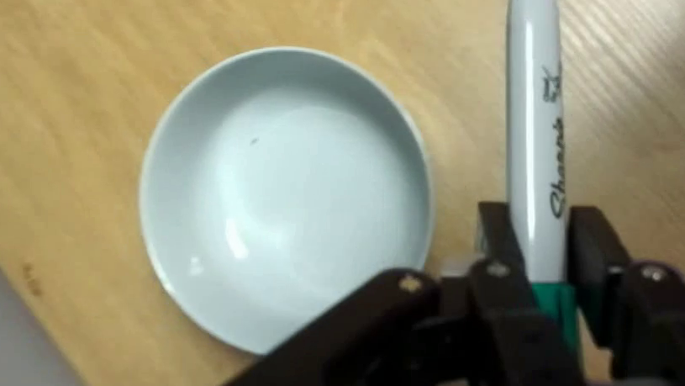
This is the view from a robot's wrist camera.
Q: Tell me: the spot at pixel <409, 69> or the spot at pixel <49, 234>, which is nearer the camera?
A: The spot at pixel <409, 69>.
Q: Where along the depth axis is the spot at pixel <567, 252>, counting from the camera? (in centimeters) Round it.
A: 15 cm.
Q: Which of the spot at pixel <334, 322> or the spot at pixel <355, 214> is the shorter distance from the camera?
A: The spot at pixel <334, 322>.
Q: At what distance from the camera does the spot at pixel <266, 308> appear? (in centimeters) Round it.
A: 42 cm.
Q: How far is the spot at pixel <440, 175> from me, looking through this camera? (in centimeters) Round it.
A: 40 cm.
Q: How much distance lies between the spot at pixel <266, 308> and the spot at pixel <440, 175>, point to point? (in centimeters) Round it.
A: 14 cm.
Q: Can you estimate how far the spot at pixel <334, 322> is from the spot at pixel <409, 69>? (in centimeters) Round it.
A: 32 cm.
